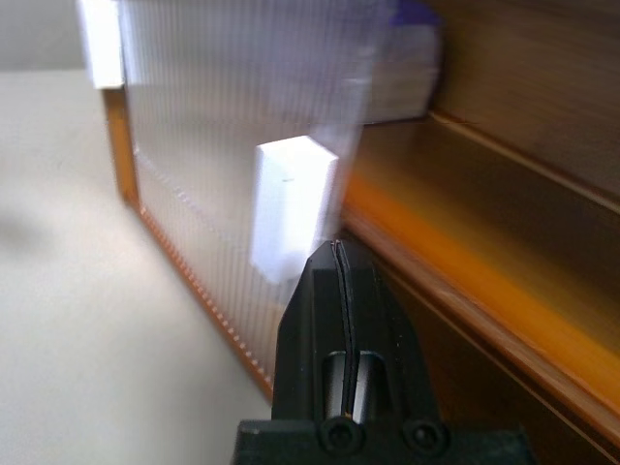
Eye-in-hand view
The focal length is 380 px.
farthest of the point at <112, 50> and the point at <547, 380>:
The point at <112, 50>.
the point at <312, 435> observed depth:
6 cm.
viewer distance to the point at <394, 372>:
7 cm.
